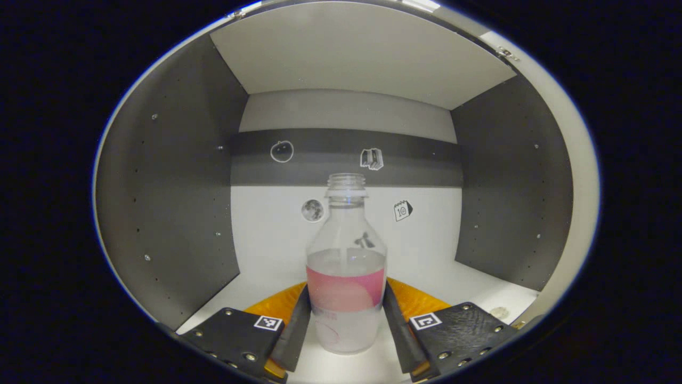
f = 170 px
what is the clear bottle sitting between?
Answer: the two gripper jaws
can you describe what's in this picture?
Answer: a fisheye view of a clear plastic bottle with a pink label held between gripper jaws, inside a white and dark grey box-like space with a few small stickers or markings on the back wall.
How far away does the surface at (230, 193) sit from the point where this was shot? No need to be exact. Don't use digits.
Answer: Two hundred eighty millimetres.
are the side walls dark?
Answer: yes, dark grey
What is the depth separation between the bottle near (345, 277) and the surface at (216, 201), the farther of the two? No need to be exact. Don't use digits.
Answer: One hundred thirty-three millimetres.
